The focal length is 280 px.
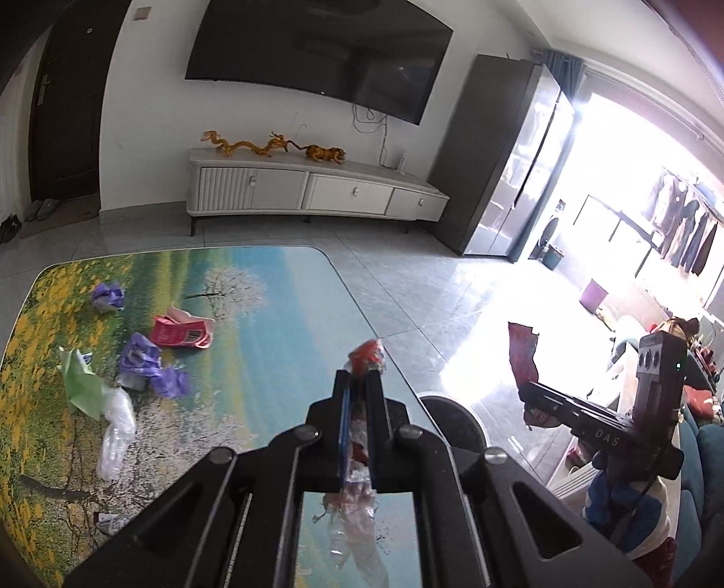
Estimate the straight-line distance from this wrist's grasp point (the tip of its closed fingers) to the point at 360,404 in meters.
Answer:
0.020

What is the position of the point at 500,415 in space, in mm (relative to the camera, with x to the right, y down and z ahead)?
(563, 441, 937)

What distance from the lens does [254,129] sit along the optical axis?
1.246 metres

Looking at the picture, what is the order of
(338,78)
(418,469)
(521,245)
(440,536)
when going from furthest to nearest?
(521,245)
(338,78)
(418,469)
(440,536)

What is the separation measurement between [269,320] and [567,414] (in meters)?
0.346

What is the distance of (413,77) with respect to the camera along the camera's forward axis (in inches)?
54.17

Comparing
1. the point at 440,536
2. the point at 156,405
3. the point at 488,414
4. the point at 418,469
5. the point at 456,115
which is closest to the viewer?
the point at 440,536

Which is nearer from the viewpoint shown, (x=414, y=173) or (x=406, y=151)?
(x=406, y=151)

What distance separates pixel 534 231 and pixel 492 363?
197.3 cm

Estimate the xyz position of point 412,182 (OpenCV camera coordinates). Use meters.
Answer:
(0.380, -0.865, 1.809)

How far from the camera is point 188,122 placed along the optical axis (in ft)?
3.319

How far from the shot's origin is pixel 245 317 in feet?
1.124

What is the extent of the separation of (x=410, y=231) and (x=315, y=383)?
79.48 inches

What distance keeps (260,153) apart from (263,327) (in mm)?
1322

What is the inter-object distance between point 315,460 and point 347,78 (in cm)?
180.3

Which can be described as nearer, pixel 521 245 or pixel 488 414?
pixel 488 414

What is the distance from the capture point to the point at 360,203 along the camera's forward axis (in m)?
1.670

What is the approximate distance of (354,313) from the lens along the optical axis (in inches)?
16.30

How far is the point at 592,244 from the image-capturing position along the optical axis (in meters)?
2.801

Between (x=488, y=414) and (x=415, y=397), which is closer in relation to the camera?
(x=415, y=397)

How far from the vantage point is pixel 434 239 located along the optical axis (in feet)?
7.180

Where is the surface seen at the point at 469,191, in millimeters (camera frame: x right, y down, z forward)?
(852, -865, 1878)

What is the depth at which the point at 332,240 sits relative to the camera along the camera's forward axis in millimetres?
1603

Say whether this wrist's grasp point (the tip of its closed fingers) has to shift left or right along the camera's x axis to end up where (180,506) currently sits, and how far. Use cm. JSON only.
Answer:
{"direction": "left", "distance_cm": 4.3}

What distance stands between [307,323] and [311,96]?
1.541 metres

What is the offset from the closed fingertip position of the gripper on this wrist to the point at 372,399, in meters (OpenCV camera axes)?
(0.005, 0.000, -0.033)

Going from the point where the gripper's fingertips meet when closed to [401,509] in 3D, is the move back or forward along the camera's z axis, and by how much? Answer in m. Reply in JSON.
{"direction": "forward", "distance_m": 0.079}
